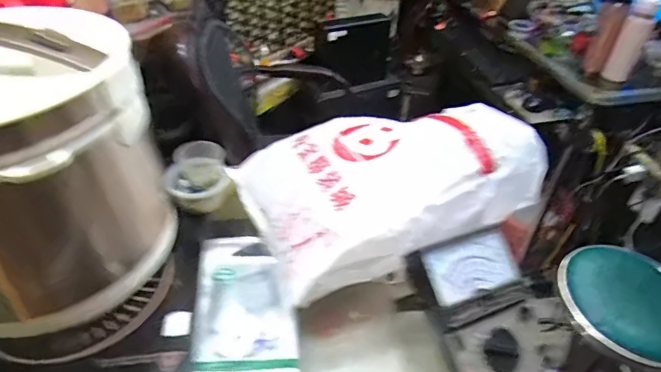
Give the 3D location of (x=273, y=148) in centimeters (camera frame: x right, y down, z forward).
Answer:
(-8.6, -5.6, 68.7)

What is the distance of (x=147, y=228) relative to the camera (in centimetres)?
55.9

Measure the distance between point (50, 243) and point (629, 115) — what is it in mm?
1338

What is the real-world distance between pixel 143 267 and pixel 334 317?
26.3cm

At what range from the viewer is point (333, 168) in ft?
1.948

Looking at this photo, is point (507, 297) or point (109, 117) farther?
point (507, 297)

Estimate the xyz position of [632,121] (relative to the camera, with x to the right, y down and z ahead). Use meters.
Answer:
(0.818, -0.175, 1.226)

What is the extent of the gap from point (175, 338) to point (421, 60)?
5.461 ft

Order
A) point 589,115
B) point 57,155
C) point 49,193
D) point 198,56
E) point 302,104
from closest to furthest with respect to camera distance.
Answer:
1. point 57,155
2. point 49,193
3. point 198,56
4. point 589,115
5. point 302,104

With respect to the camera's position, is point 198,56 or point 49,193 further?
point 198,56

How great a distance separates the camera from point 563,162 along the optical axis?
134.2 centimetres

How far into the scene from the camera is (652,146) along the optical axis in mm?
1196

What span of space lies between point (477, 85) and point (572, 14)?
0.372 metres

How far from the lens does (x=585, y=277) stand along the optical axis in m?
1.046

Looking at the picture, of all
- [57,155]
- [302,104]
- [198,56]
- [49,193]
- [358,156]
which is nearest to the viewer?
[57,155]

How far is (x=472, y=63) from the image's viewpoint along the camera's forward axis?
1461mm

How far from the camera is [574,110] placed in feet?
4.165

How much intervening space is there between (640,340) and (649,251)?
0.304m

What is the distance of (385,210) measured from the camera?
0.534 m

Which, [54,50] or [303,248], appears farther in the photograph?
[303,248]

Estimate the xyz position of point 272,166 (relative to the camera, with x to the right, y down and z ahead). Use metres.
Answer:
(-0.084, -0.029, 0.670)

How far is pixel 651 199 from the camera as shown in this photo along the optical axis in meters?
1.177

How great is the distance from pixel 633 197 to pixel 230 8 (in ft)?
4.534
